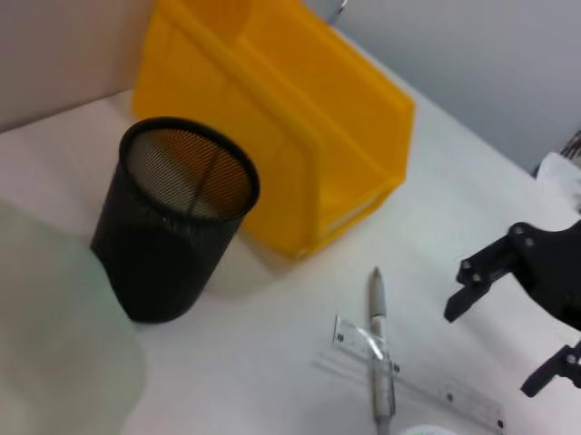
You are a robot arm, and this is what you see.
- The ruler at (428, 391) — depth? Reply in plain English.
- It's 0.418m away.
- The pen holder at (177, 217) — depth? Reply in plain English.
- It's 0.291m away.
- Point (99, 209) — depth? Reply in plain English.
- It's 0.402m away.
